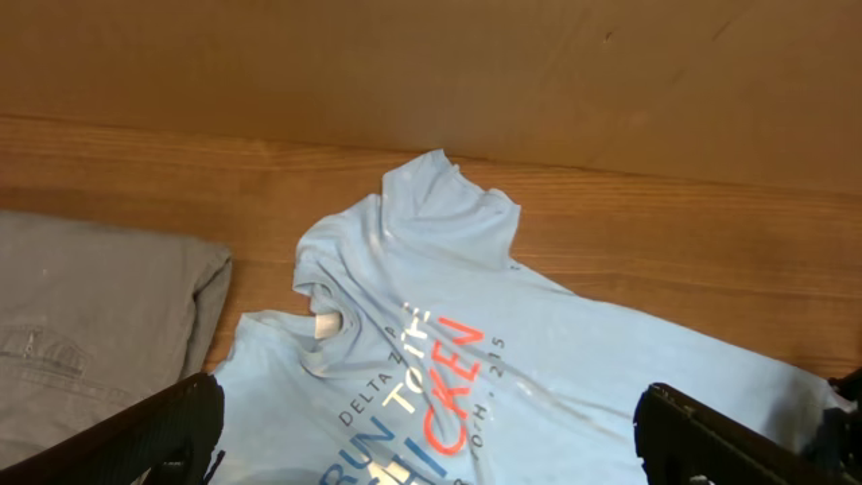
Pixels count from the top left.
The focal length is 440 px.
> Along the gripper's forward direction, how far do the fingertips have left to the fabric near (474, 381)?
308 mm
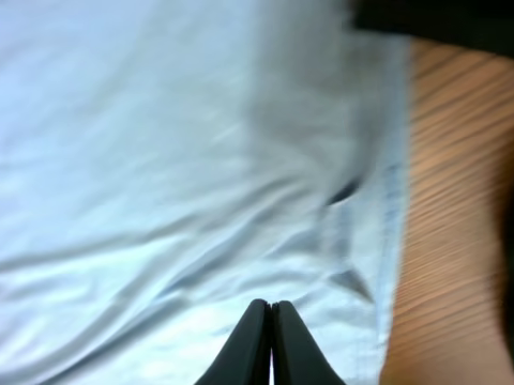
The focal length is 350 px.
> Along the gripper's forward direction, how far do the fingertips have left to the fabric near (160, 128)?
110 mm
